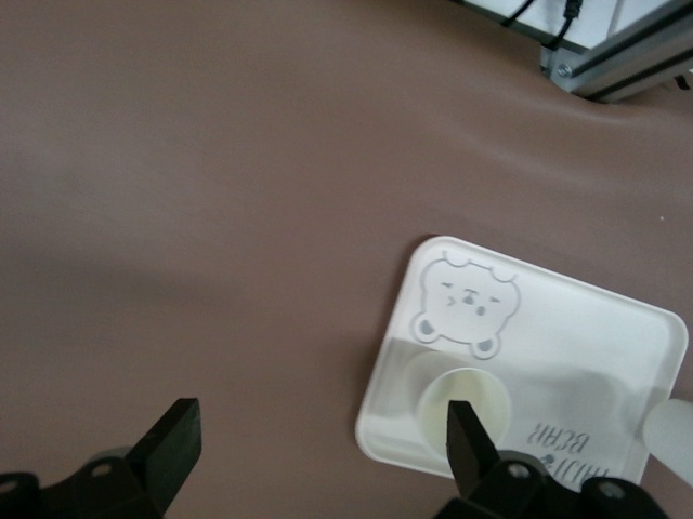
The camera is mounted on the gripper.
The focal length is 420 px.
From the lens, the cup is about 31.6 cm away.
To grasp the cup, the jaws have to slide right.
